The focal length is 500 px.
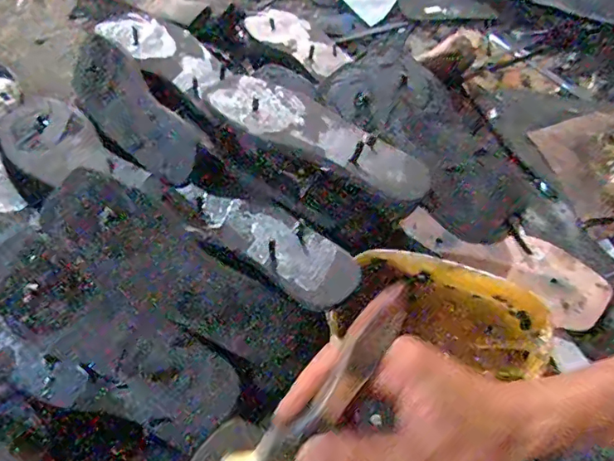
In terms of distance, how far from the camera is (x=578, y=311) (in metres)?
0.535

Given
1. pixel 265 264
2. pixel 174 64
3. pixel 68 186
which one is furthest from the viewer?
pixel 174 64

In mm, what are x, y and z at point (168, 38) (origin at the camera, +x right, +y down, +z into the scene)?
(-177, -245, 635)

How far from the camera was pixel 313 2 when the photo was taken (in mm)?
785

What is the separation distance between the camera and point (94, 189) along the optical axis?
539mm

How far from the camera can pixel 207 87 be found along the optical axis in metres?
0.587

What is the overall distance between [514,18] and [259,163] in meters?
0.477

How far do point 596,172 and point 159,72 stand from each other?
0.536 meters

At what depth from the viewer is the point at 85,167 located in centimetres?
55.5

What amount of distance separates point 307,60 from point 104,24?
264 mm

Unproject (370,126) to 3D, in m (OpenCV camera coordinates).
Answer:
(0.071, -0.117, 0.560)

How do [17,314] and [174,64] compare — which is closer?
[17,314]

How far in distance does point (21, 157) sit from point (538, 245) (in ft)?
1.964

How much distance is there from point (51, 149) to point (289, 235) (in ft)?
0.994

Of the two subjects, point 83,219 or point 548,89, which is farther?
point 548,89

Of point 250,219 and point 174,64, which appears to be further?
point 174,64

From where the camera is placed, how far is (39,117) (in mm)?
615

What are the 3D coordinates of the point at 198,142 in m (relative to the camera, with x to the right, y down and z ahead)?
(-0.118, -0.096, 0.543)

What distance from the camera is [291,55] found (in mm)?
662

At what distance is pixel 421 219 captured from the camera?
0.575 metres

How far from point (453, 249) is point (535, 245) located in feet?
0.292

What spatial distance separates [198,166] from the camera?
0.537 meters

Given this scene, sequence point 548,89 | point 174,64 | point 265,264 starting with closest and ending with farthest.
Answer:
point 265,264
point 174,64
point 548,89
